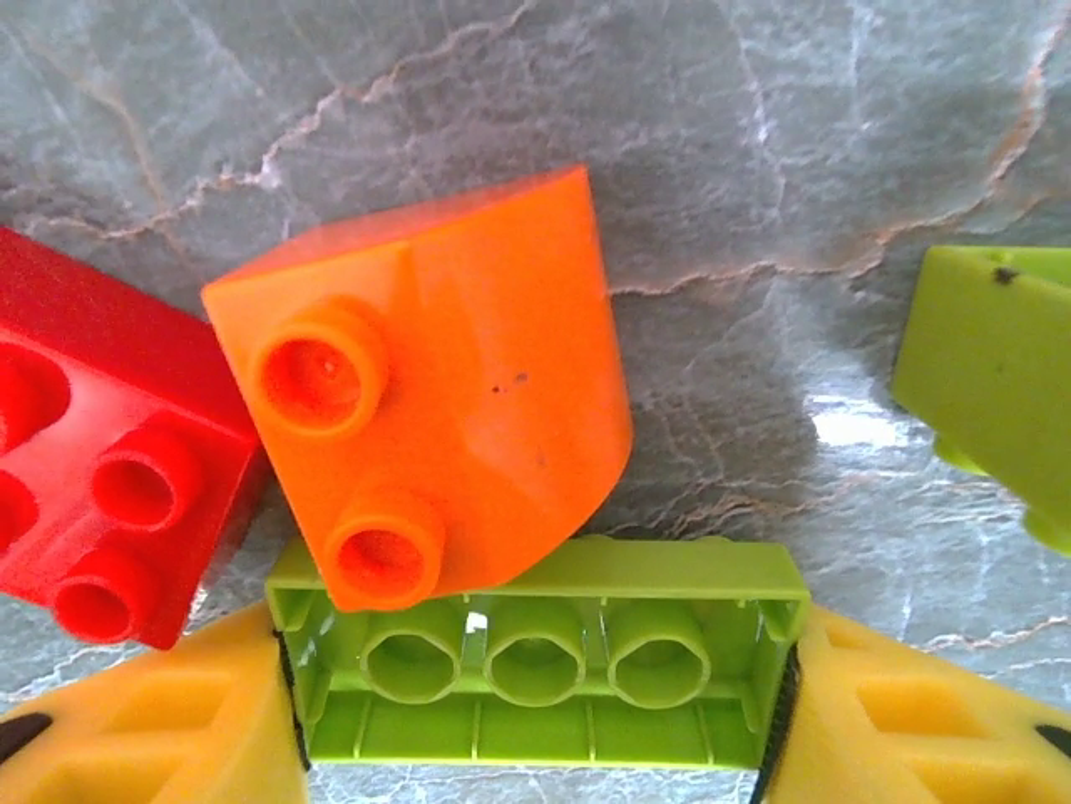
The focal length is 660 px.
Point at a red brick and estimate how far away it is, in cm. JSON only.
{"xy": [92, 478], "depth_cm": 6.2}
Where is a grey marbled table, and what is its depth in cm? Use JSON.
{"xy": [787, 149], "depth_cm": 7.1}
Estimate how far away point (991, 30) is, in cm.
6.6
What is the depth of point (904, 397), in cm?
7.9
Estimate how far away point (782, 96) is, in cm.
6.9
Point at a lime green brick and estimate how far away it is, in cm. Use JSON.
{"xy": [536, 662], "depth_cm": 8.5}
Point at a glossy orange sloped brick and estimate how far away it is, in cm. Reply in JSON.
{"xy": [444, 377], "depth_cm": 5.1}
